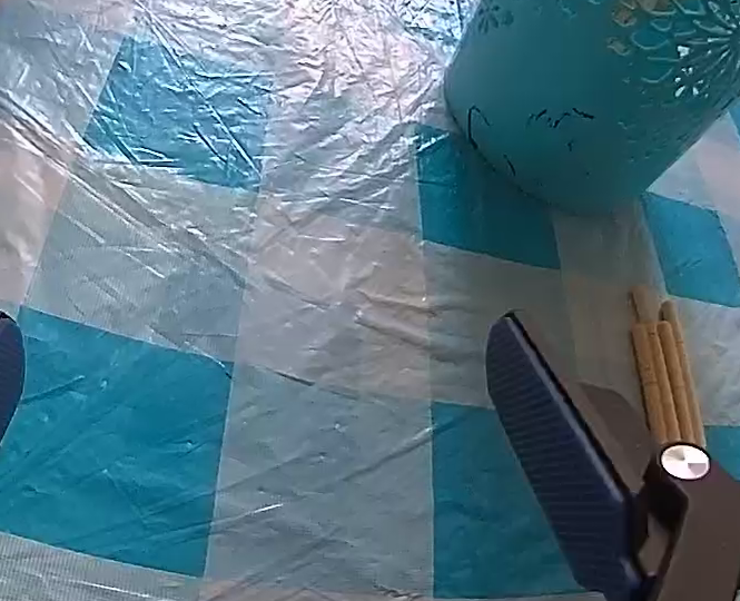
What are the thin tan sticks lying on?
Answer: A checked plastic-covered cloth
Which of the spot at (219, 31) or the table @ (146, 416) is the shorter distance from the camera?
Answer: the table @ (146, 416)
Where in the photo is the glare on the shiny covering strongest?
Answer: Near the top
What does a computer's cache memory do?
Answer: It keeps frequently used data close at hand so the processor can get to it faster.
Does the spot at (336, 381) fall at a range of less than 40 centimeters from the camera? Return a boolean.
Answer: true
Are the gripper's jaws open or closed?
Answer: The gripper's jaws are open, with a wide gap between them.
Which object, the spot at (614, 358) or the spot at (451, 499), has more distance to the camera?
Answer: the spot at (614, 358)
